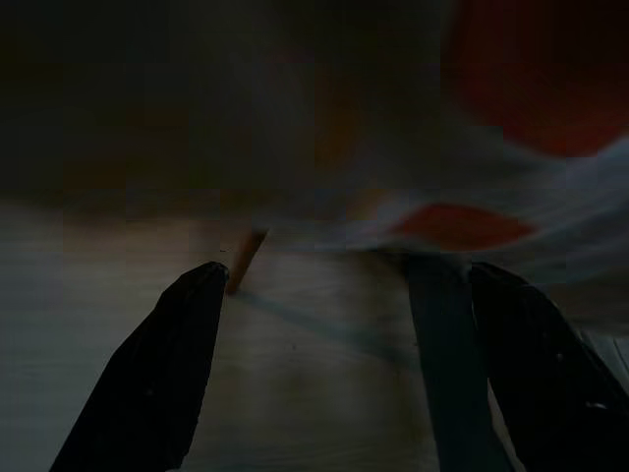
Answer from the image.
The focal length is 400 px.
### Give me the range from the camera to pixel column 601, row 406. [cm]
6.4 cm

### Pixel column 489, row 278 — depth, in cm?
9.9 cm

### Give the range difference of pixel column 486, row 267 relative to pixel column 139, row 341. [cm]
2.8 cm

### Compute the depth of pixel column 195, row 279 in camera coordinates. [cm]
9.5 cm

### the depth at pixel column 476, row 317, in cm?
10.7 cm

### How far do you reckon pixel column 195, row 279 is from pixel column 139, row 341, in cm?
2.2 cm

### Range to pixel column 528, row 289, in cm?
8.8 cm

